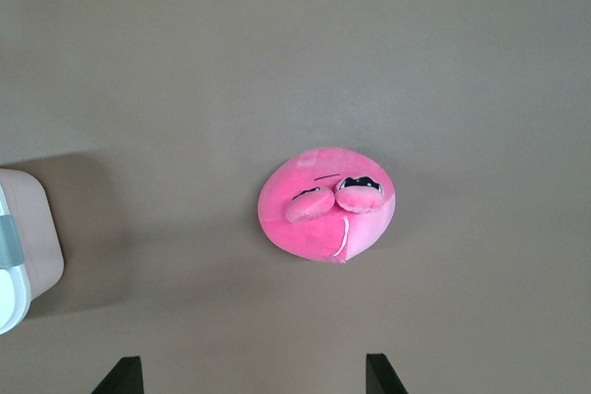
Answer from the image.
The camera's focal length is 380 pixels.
### Does the end effector need a leftward or rightward shift to align with the toy at <326, 205>?
right

### up or down, end-effector frame, gripper line to the toy at <326, 205>, how far
I need it in centimetres. Count up as positive.
5.0

### Determine the axial distance between the fingertips and the toy at <326, 205>. I need it in centimetres.
27.3

